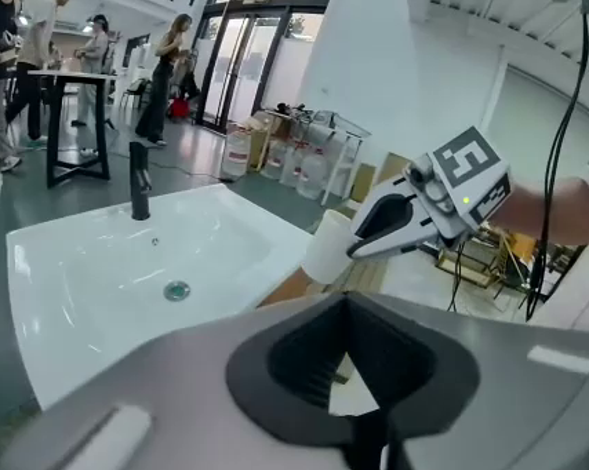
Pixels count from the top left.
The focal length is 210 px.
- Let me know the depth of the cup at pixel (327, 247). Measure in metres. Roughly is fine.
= 0.24
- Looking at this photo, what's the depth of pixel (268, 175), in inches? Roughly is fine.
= 95
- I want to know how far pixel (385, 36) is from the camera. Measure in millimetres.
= 1536
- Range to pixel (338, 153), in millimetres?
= 1991
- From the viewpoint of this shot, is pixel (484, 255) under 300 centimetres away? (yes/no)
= Yes.
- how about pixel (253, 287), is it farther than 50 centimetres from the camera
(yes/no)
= No.
